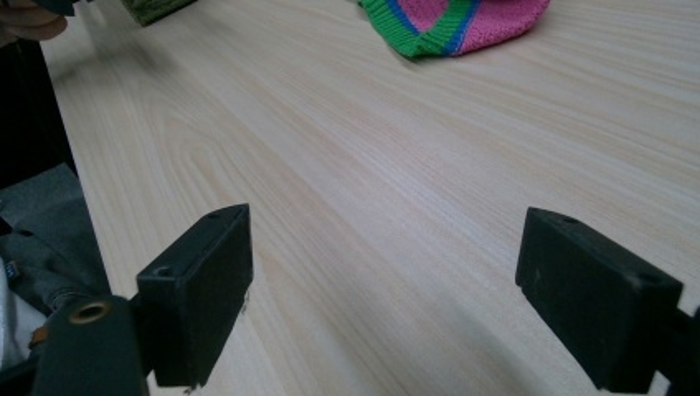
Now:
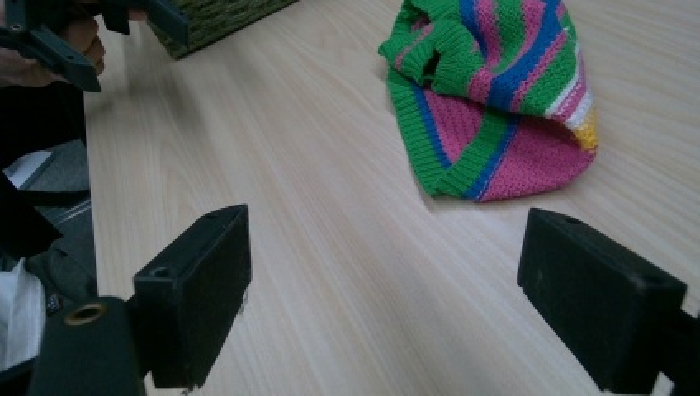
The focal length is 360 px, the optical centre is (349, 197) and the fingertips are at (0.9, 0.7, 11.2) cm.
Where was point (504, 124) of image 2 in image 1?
[468, 1]
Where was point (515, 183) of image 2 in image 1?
[489, 30]
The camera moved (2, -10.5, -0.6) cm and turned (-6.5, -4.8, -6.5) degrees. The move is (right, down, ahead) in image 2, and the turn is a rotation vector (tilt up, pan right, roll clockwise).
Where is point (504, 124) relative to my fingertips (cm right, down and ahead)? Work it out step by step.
Same point in image 1: (468, 1)
Lens distortion: small
Corrected for the turn = (468, 1) rotated by (6.5, 4.8, 6.5) degrees = (539, -45)
Shift in y = -45 - 124 = -169 px
Pixels from centre = -45 - 197 = -242 px
Depth = (focal length · move down - pixels from centre · move ahead) / shift = (360 · (-10.5) - (-242) · (-0.6)) / (-169) = (-3780 - 145.2) / (-169) = -3925.2 / (-169) = 23.2 cm
Right of the camera = (x - centre x) · depth / focal length = (504 - 349) · 23.2 / 360 = 10.0 cm
Down from the camera = (y - centre y) · depth / focal length = (124 - 197) · 23.2 / 360 = -4.7 cm
From the fingertips = (right, down, depth) - fingertips = (10.0, -4.7, 23.2) - (0.9, 0.7, 11.2) = (9.1, -5.4, 12.0) cm
Would closing now pinch that exact spot? no
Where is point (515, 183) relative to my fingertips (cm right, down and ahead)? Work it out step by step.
Same point in image 1: (489, 30)
Lens distortion: small
Corrected for the turn = (489, 30) rotated by (6.5, 4.8, 6.5) degrees = (558, -10)
Shift in y = -10 - 183 = -193 px
Pixels from centre = -10 - 197 = -207 px
Depth = (focal length · move down - pixels from centre · move ahead) / shift = (360 · (-10.5) - (-207) · (-0.6)) / (-193) = (-3780 - 124.2) / (-193) = -3904.2 / (-193) = 20.2 cm
Right of the camera = (x - centre x) · depth / focal length = (515 - 349) · 20.2 / 360 = 9.3 cm
Down from the camera = (y - centre y) · depth / focal length = (183 - 197) · 20.2 / 360 = -0.8 cm
From the fingertips = (right, down, depth) - fingertips = (9.3, -0.8, 20.2) - (0.9, 0.7, 11.2) = (8.4, -1.5, 9.0) cm
Would closing now pinch that exact spot? no
